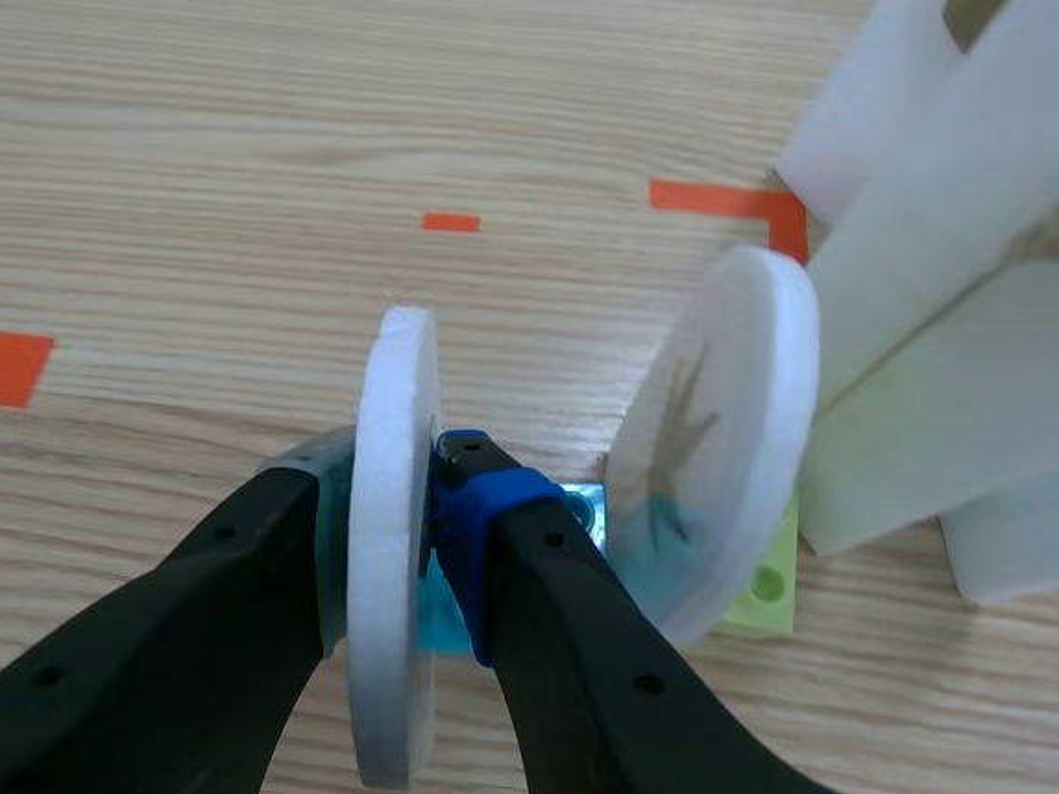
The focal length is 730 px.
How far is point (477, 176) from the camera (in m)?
0.208
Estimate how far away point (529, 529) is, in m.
0.094
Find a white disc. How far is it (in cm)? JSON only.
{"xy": [396, 373], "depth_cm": 8.9}
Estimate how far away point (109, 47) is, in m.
0.224
